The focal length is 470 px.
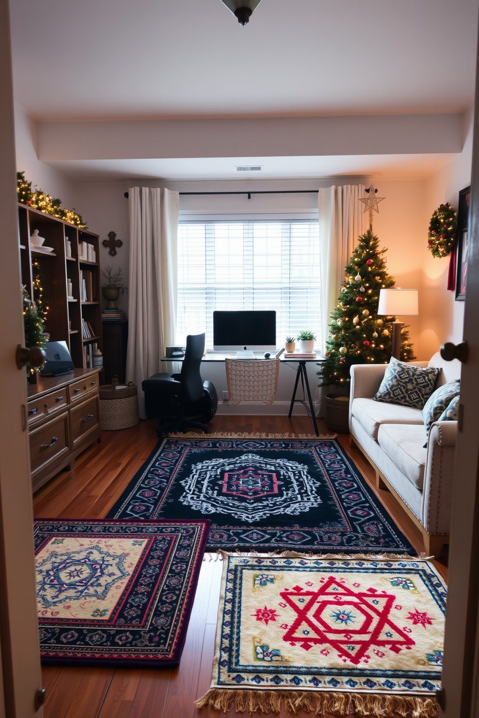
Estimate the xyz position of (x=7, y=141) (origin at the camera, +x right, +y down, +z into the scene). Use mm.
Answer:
(-534, -503, 1077)

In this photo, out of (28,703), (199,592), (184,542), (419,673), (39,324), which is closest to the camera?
(28,703)

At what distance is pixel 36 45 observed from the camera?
3.04 metres

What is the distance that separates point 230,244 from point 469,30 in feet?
9.89

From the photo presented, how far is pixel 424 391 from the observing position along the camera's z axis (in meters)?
3.71

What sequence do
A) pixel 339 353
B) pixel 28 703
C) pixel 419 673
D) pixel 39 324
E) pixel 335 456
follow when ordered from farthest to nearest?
pixel 339 353 → pixel 335 456 → pixel 39 324 → pixel 419 673 → pixel 28 703

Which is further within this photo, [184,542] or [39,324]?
[39,324]

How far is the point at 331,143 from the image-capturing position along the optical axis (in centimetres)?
427

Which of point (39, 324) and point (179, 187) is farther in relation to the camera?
point (179, 187)

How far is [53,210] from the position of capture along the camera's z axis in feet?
13.4

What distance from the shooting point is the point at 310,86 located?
362 centimetres

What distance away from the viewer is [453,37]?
295 cm

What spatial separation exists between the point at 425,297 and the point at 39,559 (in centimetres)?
433

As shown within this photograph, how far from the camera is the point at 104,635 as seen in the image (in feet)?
6.06

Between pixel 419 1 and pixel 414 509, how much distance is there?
282 centimetres

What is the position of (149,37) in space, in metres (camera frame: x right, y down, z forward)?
(-0.57, -2.03, 2.95)

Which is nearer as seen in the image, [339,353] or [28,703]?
[28,703]

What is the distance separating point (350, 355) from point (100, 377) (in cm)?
271

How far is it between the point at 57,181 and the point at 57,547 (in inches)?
149

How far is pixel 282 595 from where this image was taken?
6.79 feet

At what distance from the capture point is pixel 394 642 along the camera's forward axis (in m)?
1.78

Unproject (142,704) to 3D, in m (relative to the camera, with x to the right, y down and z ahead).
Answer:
(-0.32, 1.14, 1.54)

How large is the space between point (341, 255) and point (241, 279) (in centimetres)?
116
